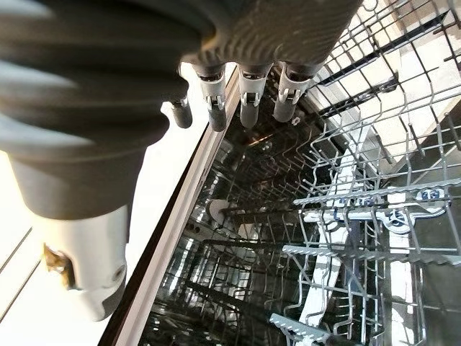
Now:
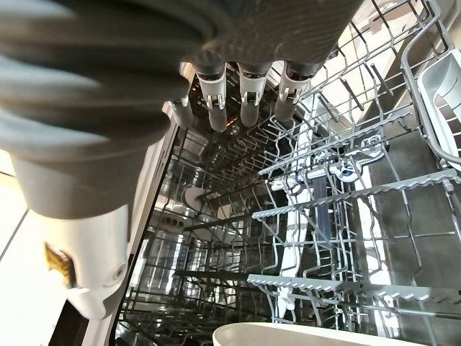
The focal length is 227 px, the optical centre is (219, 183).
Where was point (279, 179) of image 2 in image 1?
[314, 211]
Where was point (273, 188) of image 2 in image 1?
[305, 219]
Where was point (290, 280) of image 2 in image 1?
[322, 335]
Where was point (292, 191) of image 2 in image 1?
[327, 227]
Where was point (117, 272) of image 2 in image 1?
on the gripper
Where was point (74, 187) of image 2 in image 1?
on the gripper
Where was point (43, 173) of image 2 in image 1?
on the gripper
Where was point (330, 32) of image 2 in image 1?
on the gripper
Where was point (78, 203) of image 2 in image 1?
on the gripper
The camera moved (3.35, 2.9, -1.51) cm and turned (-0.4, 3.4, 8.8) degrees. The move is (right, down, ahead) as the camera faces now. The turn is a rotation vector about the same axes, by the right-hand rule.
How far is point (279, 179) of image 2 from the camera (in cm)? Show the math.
In image 1: (314, 211)
Lens distortion: small
Corrected for the turn = (314, 211) rotated by (0.4, -3.4, -8.8) degrees = (301, 195)
Shift in x = 301 - 279 = 22 px
Pixels from centre = 301 - 219 = 82 px
Depth = (focal length * move right - pixels from centre * move ahead) / shift = (227 * 3.35 - 82 * (-1.51)) / 22 = (760.45 - (-123.82)) / 22 = 884.27 / 22 = 40.2 cm
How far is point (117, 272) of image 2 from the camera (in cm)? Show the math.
In image 1: it moves with the camera, so can't triangulate
Depth by eye: about 7.7 cm
